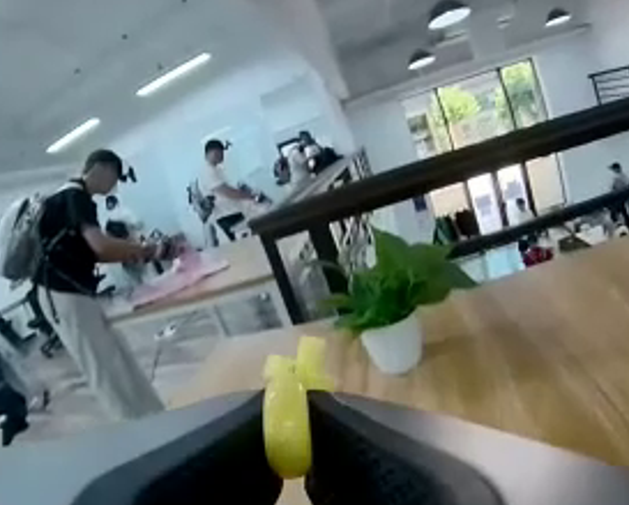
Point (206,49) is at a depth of 15.4 feet.
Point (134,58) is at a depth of 14.1 feet.
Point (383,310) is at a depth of 1.7 feet.
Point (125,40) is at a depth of 12.4 feet.
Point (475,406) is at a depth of 1.4 feet.
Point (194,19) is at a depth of 13.0 feet.
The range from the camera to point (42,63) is 11.0 feet.
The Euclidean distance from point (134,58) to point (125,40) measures 1.8 feet.
